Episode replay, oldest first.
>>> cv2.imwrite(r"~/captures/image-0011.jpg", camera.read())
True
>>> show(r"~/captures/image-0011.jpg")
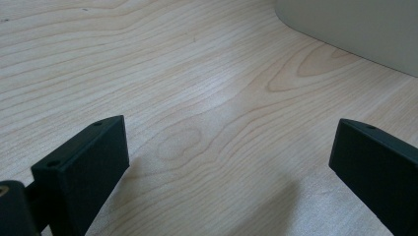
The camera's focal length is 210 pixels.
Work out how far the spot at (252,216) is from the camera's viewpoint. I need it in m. Approximately 0.097 m
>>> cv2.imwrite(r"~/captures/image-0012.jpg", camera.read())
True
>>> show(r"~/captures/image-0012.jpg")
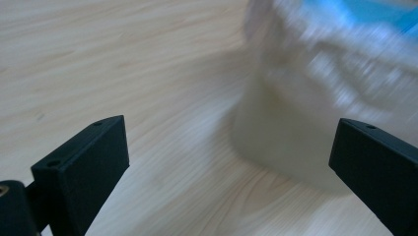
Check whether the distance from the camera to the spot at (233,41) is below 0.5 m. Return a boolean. True
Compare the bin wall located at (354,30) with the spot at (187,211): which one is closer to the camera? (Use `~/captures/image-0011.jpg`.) The spot at (187,211)
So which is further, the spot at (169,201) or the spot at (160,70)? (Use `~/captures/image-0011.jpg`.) The spot at (160,70)
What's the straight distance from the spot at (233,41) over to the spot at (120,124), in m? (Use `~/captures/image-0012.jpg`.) Approximately 0.298 m
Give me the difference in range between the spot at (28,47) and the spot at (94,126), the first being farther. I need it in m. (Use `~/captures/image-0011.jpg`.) Approximately 0.055 m
